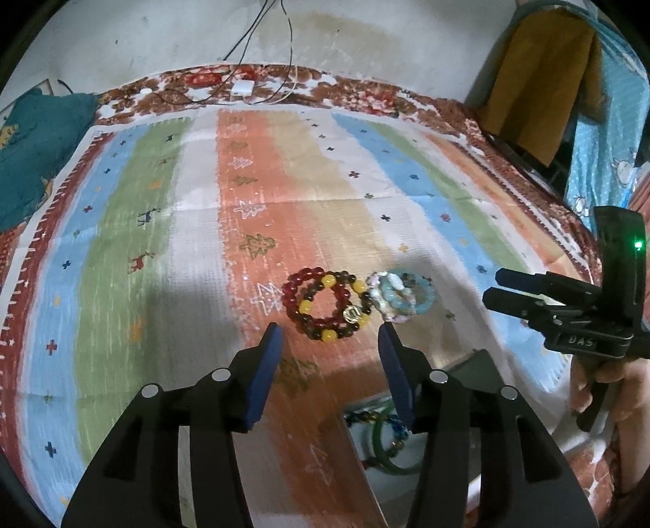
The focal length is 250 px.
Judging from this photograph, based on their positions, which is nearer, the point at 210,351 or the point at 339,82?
the point at 210,351

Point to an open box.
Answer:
[396, 493]

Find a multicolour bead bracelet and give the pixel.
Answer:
(368,416)

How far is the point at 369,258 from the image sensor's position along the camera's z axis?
0.31 metres

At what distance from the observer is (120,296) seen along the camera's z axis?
191 millimetres

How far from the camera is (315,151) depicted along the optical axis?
0.46 m

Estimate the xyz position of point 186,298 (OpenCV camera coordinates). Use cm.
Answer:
(-13.9, 2.9, 21.4)

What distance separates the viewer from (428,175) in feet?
1.67

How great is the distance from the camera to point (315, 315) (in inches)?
9.44

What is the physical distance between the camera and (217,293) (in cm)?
22.8

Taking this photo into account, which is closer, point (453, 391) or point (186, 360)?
point (453, 391)

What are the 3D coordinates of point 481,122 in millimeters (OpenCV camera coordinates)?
(765, -733, 922)

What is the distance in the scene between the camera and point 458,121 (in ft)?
2.99

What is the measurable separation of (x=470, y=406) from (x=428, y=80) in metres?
1.36

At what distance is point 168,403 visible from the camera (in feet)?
0.20

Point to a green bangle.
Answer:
(390,451)

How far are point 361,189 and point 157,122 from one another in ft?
1.76

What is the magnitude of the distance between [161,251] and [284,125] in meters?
0.42

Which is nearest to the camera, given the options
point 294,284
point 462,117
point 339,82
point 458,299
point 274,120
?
point 294,284

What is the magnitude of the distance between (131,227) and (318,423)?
31.3 centimetres
